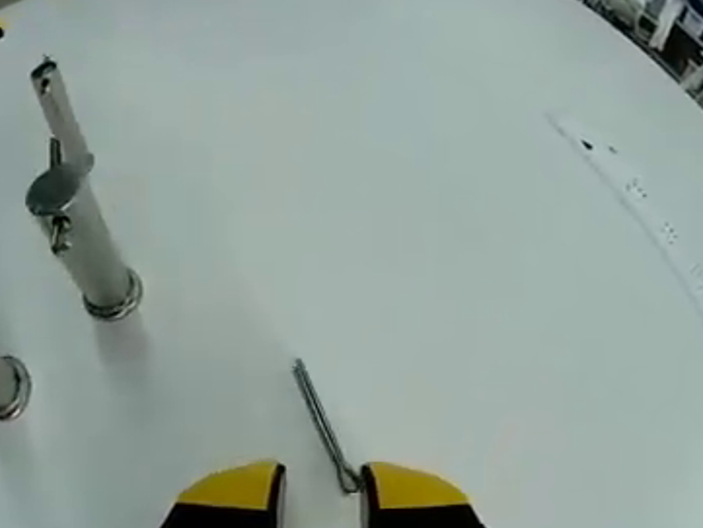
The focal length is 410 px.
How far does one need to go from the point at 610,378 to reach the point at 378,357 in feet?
0.420

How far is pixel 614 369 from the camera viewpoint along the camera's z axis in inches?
7.13

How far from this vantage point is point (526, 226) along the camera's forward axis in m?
0.218

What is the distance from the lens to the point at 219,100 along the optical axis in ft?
0.738

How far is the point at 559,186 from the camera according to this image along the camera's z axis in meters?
0.247

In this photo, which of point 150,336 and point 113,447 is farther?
point 150,336

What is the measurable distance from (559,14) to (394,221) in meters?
0.616

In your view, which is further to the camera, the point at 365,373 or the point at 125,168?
the point at 125,168

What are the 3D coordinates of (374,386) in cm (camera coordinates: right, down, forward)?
(1.0, 4.7, 15.3)

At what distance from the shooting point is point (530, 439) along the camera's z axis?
153 millimetres

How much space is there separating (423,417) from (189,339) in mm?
95

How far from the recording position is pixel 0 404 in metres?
0.107

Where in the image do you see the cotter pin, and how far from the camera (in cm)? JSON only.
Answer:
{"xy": [324, 421], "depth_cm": 14.0}

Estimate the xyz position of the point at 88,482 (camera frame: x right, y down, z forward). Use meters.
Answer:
(-0.091, 0.078, 0.109)

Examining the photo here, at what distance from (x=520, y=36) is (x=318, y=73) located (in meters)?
0.294

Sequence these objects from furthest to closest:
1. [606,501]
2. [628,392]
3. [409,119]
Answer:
1. [409,119]
2. [628,392]
3. [606,501]

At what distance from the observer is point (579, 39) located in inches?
18.56

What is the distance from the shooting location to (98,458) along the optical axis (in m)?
0.114
